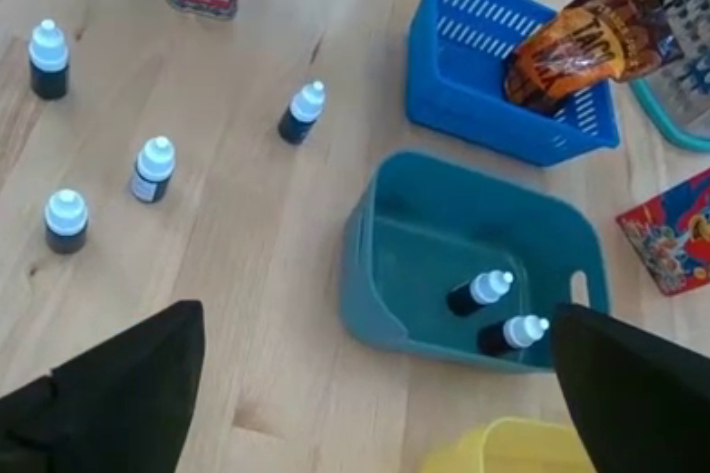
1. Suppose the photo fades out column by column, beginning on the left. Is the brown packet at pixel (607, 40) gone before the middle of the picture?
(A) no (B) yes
(A) no
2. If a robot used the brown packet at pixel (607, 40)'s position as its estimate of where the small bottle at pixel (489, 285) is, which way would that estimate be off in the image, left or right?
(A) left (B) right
(B) right
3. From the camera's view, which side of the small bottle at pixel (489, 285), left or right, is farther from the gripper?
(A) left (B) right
(B) right
